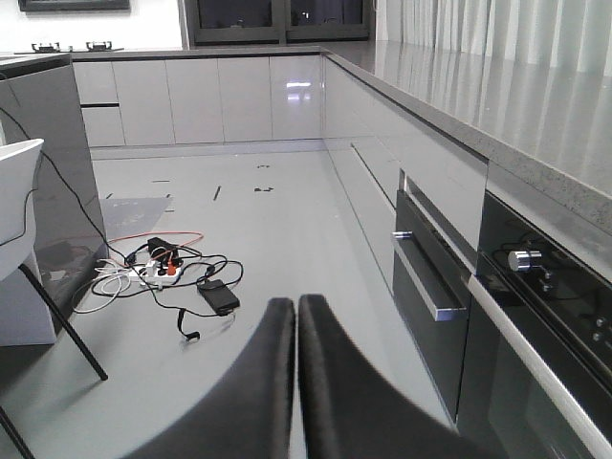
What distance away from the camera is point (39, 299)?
62.51 inches

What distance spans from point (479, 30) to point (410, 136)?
3.977ft

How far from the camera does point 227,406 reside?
0.071 meters

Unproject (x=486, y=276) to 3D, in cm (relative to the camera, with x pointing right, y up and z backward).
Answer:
(34.3, -12.1, -85.5)

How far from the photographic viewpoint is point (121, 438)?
1.265m

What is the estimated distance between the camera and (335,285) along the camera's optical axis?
1.940 metres

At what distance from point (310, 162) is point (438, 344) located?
250.9cm

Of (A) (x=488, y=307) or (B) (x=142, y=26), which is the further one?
(B) (x=142, y=26)

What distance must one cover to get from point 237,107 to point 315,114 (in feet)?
2.039

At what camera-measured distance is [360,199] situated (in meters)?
2.287

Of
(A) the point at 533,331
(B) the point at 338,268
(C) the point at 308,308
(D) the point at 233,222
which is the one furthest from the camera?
(D) the point at 233,222

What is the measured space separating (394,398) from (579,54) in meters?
1.789

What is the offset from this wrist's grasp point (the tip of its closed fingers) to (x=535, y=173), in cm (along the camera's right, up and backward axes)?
(33.5, 8.1, -54.6)

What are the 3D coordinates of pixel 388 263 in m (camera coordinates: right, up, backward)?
(0.351, -0.203, -1.784)

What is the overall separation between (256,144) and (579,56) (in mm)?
2649

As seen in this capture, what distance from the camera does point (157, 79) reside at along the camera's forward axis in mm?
3632

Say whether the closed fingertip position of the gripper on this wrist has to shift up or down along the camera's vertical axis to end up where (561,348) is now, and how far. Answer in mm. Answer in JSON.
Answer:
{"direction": "down", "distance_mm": 155}

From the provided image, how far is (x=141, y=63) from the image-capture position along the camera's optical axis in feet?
11.722

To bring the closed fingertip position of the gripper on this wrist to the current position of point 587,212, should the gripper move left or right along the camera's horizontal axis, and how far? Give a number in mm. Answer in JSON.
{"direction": "right", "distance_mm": 343}

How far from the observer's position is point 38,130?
1.627 m

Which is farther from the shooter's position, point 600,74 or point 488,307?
point 600,74

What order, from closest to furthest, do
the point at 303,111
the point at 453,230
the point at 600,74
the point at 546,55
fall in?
the point at 453,230 < the point at 600,74 < the point at 546,55 < the point at 303,111

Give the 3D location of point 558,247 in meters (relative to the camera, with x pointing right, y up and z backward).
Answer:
(0.348, -0.049, -0.631)

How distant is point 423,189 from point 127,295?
129.2 centimetres

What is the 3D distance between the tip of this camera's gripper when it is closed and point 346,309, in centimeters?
170.6

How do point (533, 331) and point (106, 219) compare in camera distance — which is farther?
point (106, 219)

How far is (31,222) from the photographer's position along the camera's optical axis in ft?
4.012
